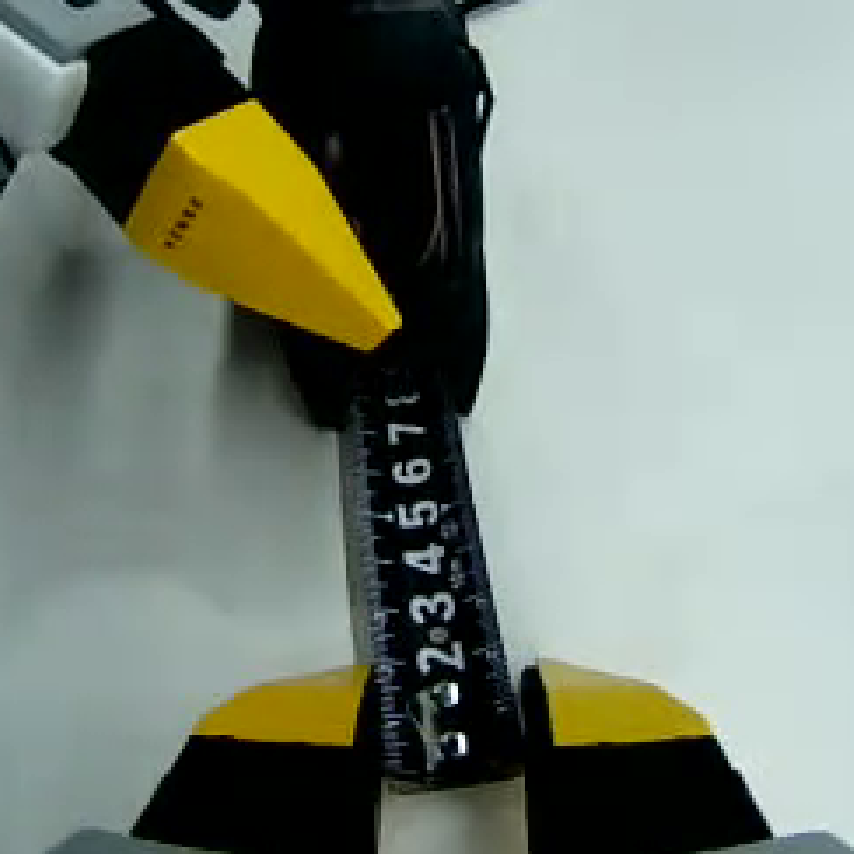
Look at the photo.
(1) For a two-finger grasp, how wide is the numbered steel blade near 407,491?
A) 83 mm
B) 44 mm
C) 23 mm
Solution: C) 23 mm
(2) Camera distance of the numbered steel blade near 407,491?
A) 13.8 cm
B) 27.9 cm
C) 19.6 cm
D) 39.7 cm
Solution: A) 13.8 cm
